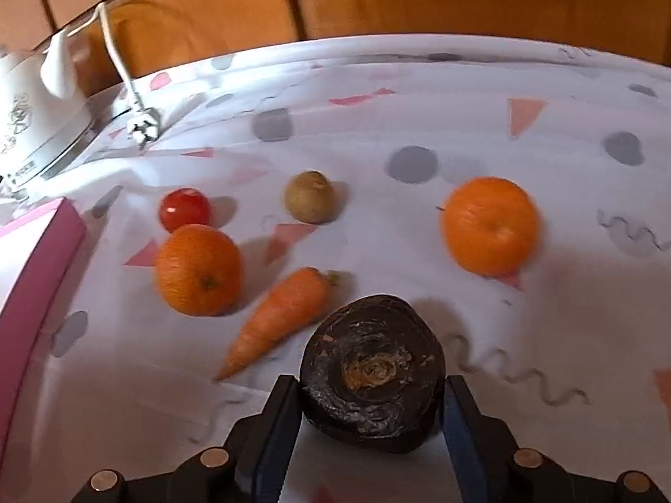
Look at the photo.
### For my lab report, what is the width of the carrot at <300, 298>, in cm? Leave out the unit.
1.6

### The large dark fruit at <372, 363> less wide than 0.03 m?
no

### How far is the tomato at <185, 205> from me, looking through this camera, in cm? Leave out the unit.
18.4

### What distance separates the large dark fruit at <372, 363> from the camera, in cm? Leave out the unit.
11.0

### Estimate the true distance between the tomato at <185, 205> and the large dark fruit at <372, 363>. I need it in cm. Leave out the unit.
13.8

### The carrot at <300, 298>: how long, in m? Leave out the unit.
0.048

